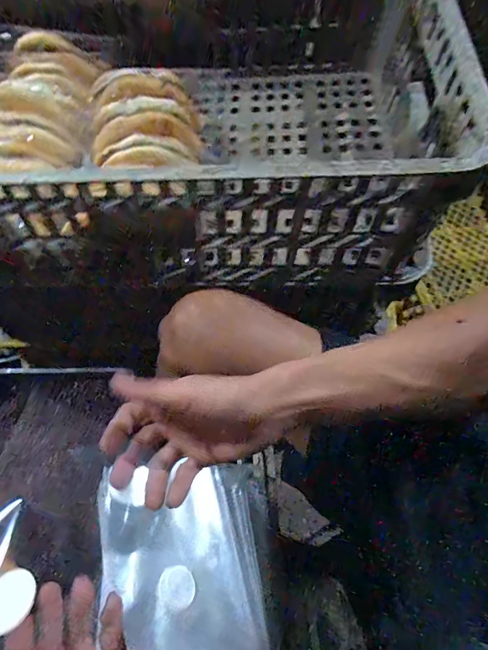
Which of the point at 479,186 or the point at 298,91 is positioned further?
the point at 298,91

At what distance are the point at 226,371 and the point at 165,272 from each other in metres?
0.140

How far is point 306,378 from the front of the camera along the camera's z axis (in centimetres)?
30.2

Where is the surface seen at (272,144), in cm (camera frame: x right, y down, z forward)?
(3.4, -23.5, 60.9)

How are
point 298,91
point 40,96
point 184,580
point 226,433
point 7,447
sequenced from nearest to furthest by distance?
point 226,433 < point 184,580 < point 7,447 < point 40,96 < point 298,91

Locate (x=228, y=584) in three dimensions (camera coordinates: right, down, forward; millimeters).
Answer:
(-15, 275, 380)

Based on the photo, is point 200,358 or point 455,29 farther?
point 455,29

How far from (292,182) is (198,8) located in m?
0.443

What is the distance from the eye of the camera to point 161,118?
0.512m

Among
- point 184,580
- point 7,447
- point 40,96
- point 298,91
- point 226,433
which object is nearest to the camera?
point 226,433

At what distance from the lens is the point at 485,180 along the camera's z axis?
373mm

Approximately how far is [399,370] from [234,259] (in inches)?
8.66

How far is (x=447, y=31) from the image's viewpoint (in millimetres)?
499

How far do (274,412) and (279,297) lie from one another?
0.213 meters

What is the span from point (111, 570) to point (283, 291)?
35.7 cm

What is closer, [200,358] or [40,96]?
[200,358]

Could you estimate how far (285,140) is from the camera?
0.610 m

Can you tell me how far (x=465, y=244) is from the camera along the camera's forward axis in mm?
416

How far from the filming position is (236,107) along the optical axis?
0.660 metres

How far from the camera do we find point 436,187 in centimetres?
37.8

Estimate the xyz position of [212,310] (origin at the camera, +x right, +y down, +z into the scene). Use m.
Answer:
(-0.031, -0.010, 0.394)

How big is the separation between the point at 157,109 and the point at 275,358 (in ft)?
1.068

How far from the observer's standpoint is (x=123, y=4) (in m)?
0.652
